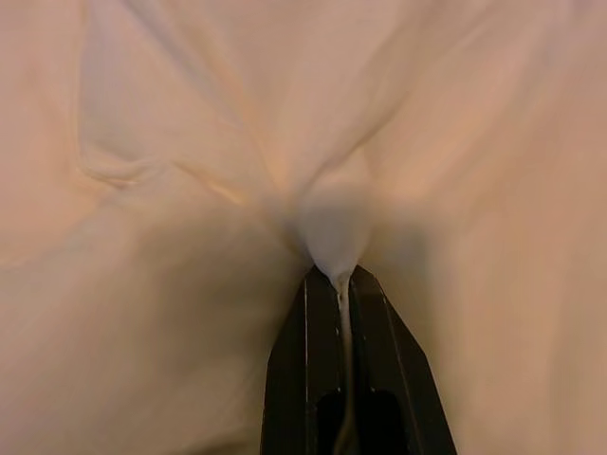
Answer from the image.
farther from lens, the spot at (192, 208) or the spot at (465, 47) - the spot at (465, 47)
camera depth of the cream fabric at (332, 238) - 9.0cm
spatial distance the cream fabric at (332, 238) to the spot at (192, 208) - 3.2cm
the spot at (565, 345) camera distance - 9.6cm
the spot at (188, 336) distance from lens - 8.2cm
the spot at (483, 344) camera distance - 9.4cm
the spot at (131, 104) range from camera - 9.5cm
